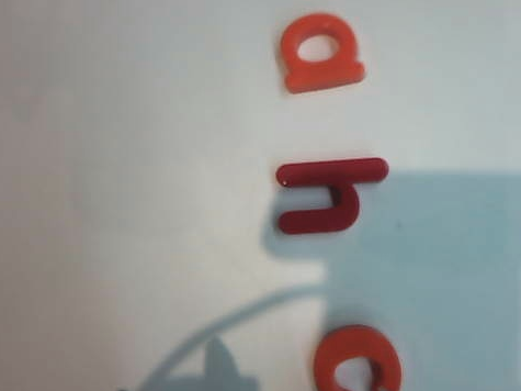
Q: How far back from the lens is the small orange-red rounded letter magnet near <342, 69> (cm)? Round it.
A: Roughly 14 cm from the viewpoint.
Q: For a two-finger grasp, how wide is the small orange-red rounded letter magnet near <342, 69> (cm)? Round it.
A: Maybe 2 cm.
